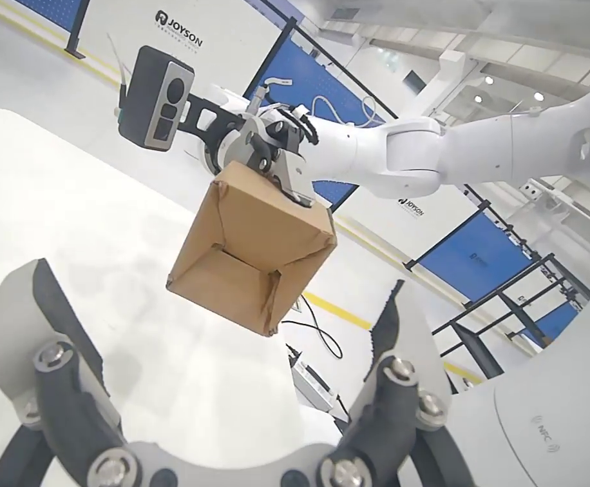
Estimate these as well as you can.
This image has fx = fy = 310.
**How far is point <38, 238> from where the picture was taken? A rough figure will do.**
33 centimeters

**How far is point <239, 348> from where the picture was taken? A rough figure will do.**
46 centimeters

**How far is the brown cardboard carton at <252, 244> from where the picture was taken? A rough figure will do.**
19 centimeters

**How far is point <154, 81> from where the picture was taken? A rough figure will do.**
21 centimeters

